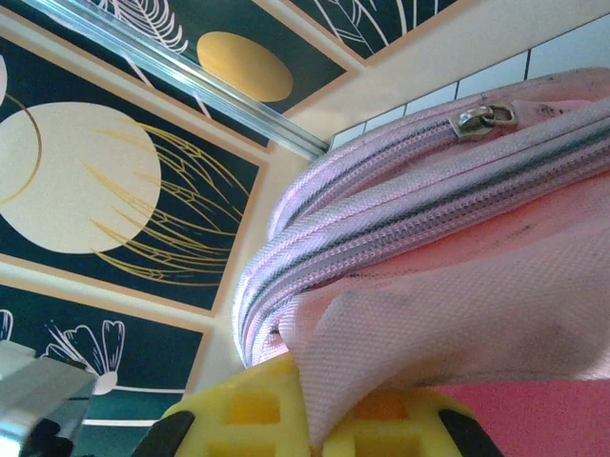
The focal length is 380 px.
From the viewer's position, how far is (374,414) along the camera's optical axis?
0.210 feet

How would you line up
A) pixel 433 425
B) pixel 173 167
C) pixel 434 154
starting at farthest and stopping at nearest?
1. pixel 173 167
2. pixel 434 154
3. pixel 433 425

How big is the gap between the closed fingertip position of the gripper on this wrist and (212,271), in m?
0.65

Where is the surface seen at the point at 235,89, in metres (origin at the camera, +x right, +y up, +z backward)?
(-0.133, 0.275, -0.724)

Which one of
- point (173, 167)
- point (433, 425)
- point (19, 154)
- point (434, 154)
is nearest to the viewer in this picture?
point (433, 425)

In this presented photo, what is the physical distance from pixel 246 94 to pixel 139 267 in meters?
0.38

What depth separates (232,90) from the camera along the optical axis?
724 mm

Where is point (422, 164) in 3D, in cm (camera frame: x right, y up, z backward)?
(2.7, 1.6, -8.8)

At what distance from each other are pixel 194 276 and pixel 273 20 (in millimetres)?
451

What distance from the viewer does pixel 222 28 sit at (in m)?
0.58

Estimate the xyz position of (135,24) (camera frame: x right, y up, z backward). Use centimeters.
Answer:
(-28.1, 34.6, -61.9)

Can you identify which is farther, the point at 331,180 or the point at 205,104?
the point at 205,104

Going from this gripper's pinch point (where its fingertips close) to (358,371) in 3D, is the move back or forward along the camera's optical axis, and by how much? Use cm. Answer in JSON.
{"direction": "back", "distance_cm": 3.3}

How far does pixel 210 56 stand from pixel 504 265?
2.283 feet

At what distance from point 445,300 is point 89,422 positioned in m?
0.72

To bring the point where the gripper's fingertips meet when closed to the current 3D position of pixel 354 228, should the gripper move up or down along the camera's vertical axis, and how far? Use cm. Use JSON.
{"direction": "up", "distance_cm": 3.5}

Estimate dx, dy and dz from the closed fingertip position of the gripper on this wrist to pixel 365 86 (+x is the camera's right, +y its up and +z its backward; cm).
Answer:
(9.8, 27.5, -52.3)

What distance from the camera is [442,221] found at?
3.03 inches

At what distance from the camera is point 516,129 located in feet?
0.28

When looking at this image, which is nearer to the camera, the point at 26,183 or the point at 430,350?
the point at 430,350

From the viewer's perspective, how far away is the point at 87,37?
2.041 ft

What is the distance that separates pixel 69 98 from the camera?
0.61 metres

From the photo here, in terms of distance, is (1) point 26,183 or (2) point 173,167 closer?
(1) point 26,183

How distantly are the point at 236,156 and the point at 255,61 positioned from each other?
0.19 metres

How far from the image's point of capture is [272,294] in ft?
0.28

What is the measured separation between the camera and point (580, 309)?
0.06 metres
